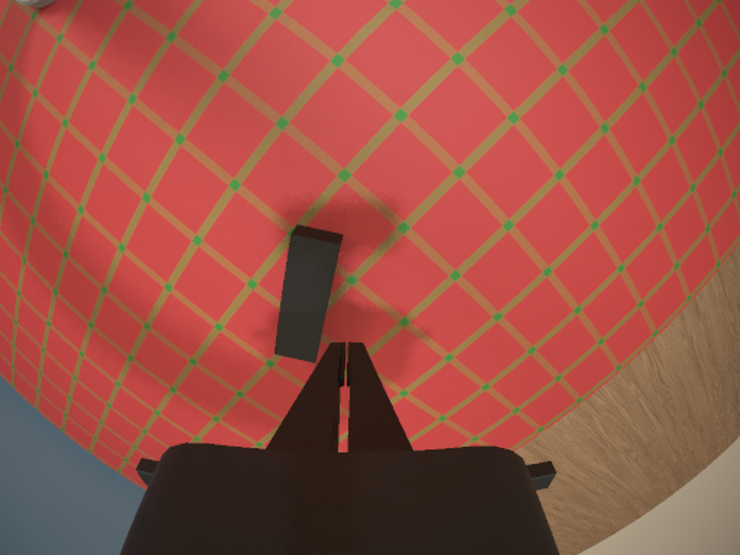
Question: quick q: the block located at <307, 291> under 100 millimetres from the cam?
A: Yes B: No
Answer: B

Question: Estimate the depth separation of the point at <610, 370> relative to the point at <363, 39>.
A: 118 millimetres B: 63 millimetres
Answer: A

Question: Guess how far the point at <531, 444> is from the lens.
A: 431 millimetres B: 3569 millimetres C: 872 millimetres D: 1765 millimetres
Answer: D

Question: How far away does the point at <312, 81> sit from the point where this was shot?
A: 75 millimetres B: 208 millimetres C: 125 millimetres
Answer: B

Question: Camera-to-point at <270, 273> range?
A: 541 millimetres B: 267 millimetres C: 131 millimetres D: 1097 millimetres
Answer: B

Question: Checking: how far is the point at <512, 99> from my camera right now?
A: 211 millimetres B: 358 millimetres C: 607 millimetres
Answer: A

Question: Camera-to-point at <451, 68> range?
A: 204 millimetres B: 887 millimetres C: 425 millimetres D: 1849 millimetres
Answer: A

